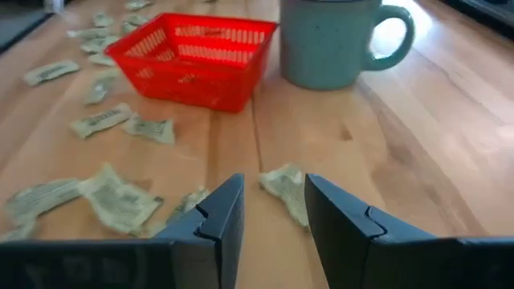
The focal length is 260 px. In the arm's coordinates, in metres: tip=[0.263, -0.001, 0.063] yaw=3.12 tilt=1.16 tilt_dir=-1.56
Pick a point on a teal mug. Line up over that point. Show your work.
Teal mug: at (327, 26)
Going straight down, the gripper lands at: (282, 262)
Offset right in the picture ≈ 0.054 m
Offset up in the picture ≈ 0.178 m
Picture right, in the arm's axes = (cos(yaw), sin(yaw)) = (cos(3.12), sin(3.12)) = (-1.000, 0.022)
Picture up, in the arm's axes = (-sin(yaw), cos(yaw)) = (-0.022, -1.000)
Move = offset right × picture right + offset up × picture up = 0.054 × (-1.000, 0.022) + 0.178 × (-0.022, -1.000) = (-0.058, -0.177) m
New position = tip + move = (0.263, -0.001) + (-0.058, -0.177) = (0.205, -0.178) m
Length of the move = √((-0.058)² + (-0.177)²) = 0.186 m
Lined up before moving (within 0.02 m)? 0.186 ≥ 0.02, so no
